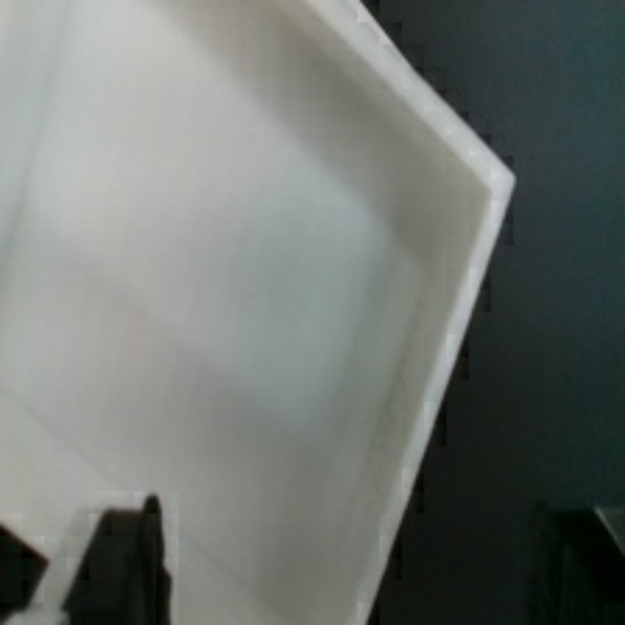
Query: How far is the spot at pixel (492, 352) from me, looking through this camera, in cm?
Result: It's roughly 19.7 cm from the lens.
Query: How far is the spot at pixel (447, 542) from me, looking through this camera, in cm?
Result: It's roughly 20.5 cm from the lens.
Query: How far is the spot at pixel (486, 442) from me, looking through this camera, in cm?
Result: It's roughly 20.2 cm from the lens.
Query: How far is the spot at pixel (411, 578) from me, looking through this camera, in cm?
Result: It's roughly 20.6 cm from the lens.
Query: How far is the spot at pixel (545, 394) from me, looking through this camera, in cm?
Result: It's roughly 20.1 cm from the lens.
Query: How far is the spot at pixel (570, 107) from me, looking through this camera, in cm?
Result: It's roughly 18.9 cm from the lens.
